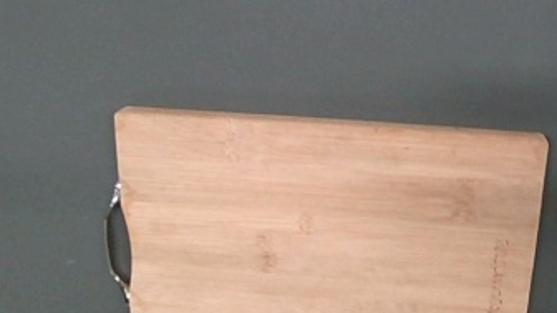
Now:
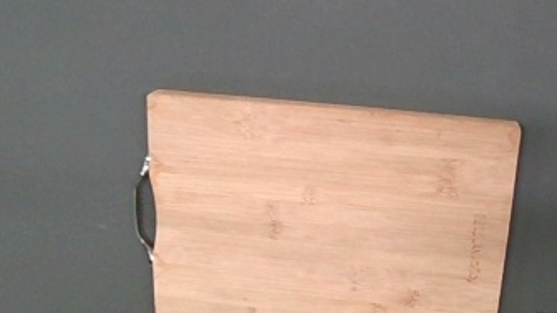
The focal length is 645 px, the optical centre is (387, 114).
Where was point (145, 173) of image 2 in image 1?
[115, 203]
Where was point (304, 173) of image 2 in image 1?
[299, 198]
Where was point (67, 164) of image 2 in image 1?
[25, 194]
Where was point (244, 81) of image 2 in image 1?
[227, 95]
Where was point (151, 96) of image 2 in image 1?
[119, 115]
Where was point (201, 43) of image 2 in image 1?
[175, 52]
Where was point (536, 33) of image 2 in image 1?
out of view
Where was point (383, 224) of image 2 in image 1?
[392, 253]
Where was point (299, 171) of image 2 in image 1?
[293, 196]
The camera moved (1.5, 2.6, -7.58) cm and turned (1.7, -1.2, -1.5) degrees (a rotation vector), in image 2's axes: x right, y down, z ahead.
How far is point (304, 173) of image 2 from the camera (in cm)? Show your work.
In image 1: (299, 198)
Lens distortion: small
Without the rotation = (299, 198) rotated by (-1.7, 1.2, 1.5) degrees = (310, 215)
Parallax in y = 215 - 173 = 42 px
Pixels from centre = 215 - 114 = 101 px
Depth = (focal length * move down - pixels from centre * move ahead) / parallax = (645 * 2.6 - 101 * (-7.58)) / 42 = (1677 - (-765.58)) / 42 = 2442.58 / 42 = 58.2 cm
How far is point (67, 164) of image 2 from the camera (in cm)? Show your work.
In image 1: (25, 194)
Lens distortion: small
Without the rotation = (25, 194) rotated by (-1.7, 1.2, 1.5) degrees = (39, 203)
Parallax in y = 203 - 164 = 39 px
Pixels from centre = 203 - 114 = 89 px
Depth = (focal length * move down - pixels from centre * move ahead) / parallax = (645 * 2.6 - 89 * (-7.58)) / 39 = (1677 - (-674.62)) / 39 = 2351.62 / 39 = 60.3 cm
